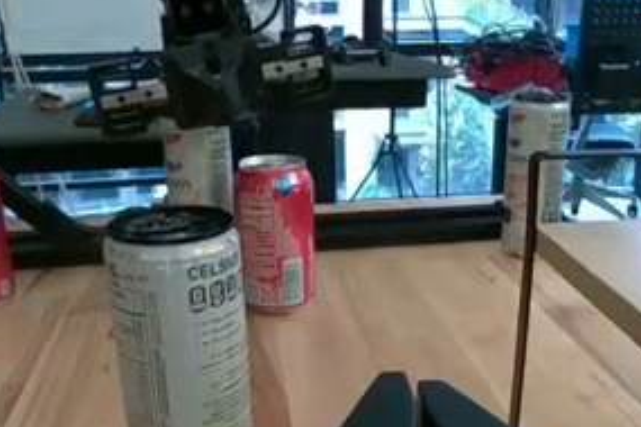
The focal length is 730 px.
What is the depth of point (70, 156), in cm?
109.8
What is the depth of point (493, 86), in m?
2.95
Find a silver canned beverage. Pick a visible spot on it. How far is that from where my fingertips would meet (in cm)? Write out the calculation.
Where the fingertips would meet: at (431, 403), depth ≈ 10.9 cm
Silver canned beverage: at (174, 248), depth ≈ 28.6 cm
Ahead = object depth − fingertip depth = 28.6 − 10.9 = 17.7 cm
Right of the fingertips ≈ -8.4 cm
Down from the fingertips ≈ -3.1 cm
Straight-line distance = √(ahead² + right² + down²) = √(17.7² + (-8.4)² + (-3.1)²) = 19.8 cm
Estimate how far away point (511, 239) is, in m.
0.75
